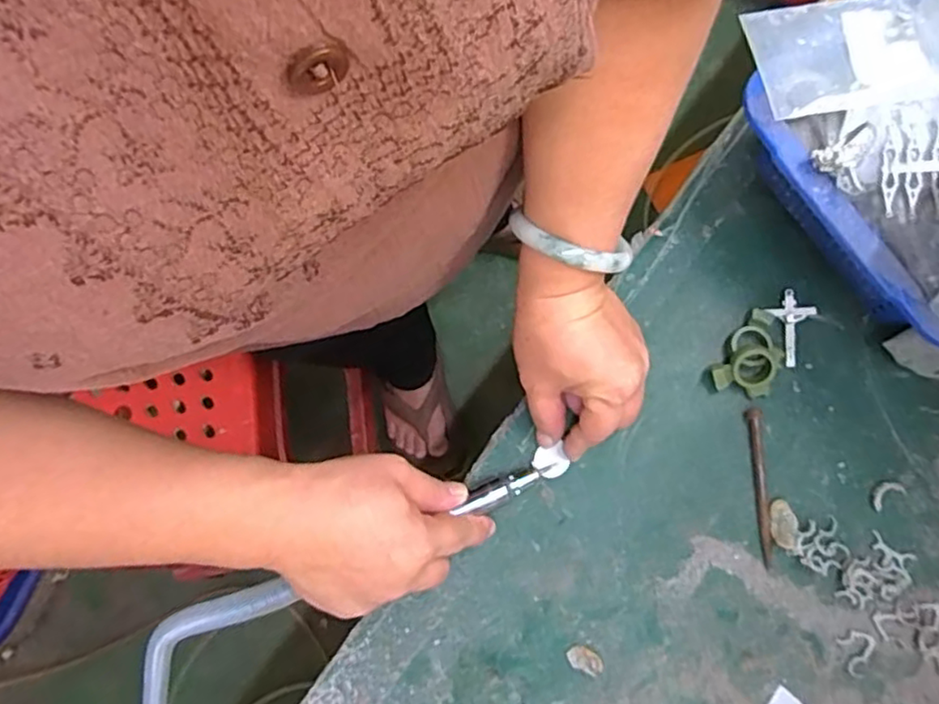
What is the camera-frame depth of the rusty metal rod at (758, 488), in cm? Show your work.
Opposite edges: (751, 407), (767, 568)
Physical size across the line of sight ≈ 10.0 cm
Apparent size = √((767 - 751)² + (568 - 407)²) = 162 px
Focal length ≈ 640 px
Depth = focal length × physical size / apparent size = 640 × 10.0 / 162 = 39.5 cm
